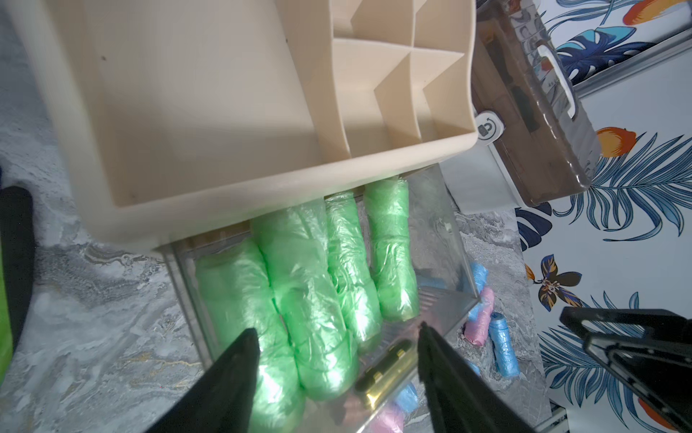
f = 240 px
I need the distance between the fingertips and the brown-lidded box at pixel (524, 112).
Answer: 450 mm
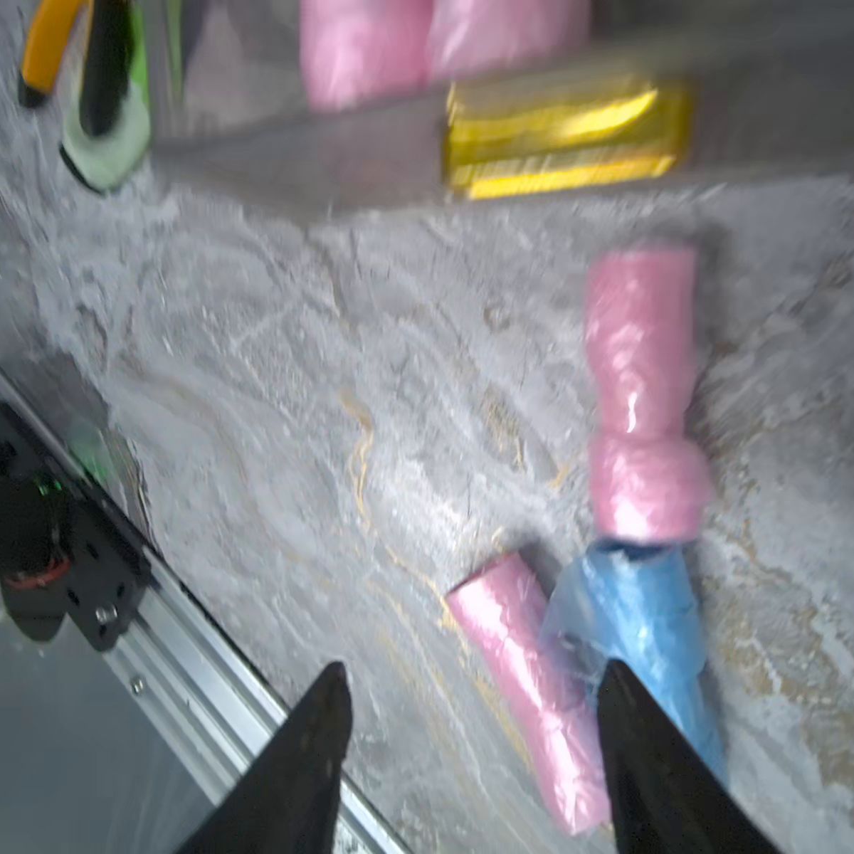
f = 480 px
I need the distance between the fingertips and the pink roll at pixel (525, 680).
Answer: 121 mm
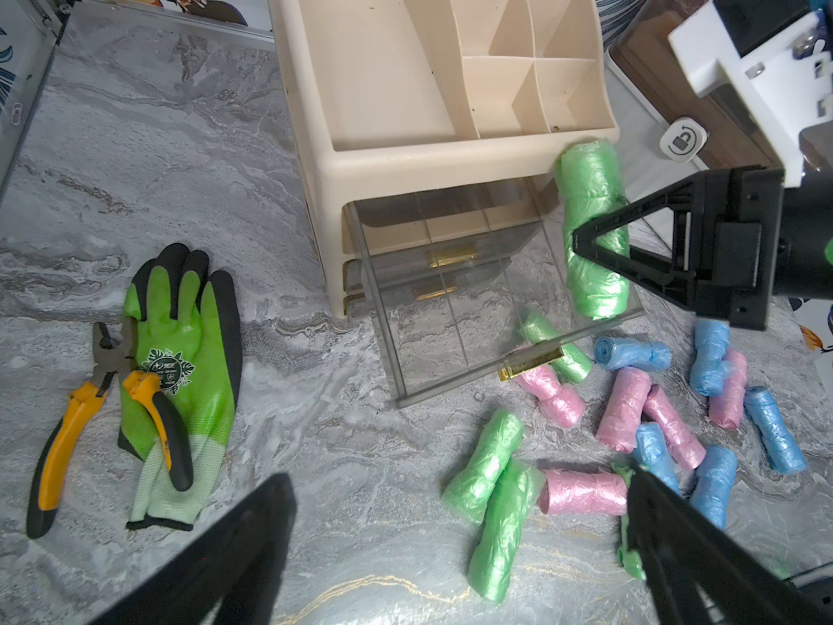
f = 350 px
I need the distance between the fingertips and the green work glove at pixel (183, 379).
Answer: 350 mm
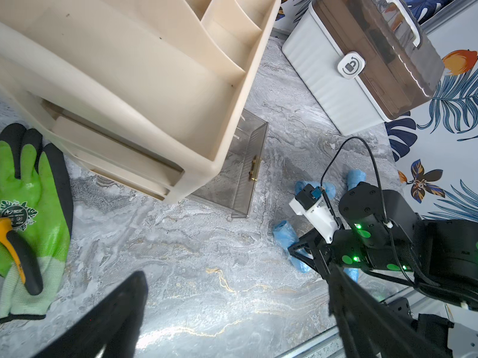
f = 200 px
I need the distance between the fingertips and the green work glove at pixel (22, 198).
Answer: 343 mm
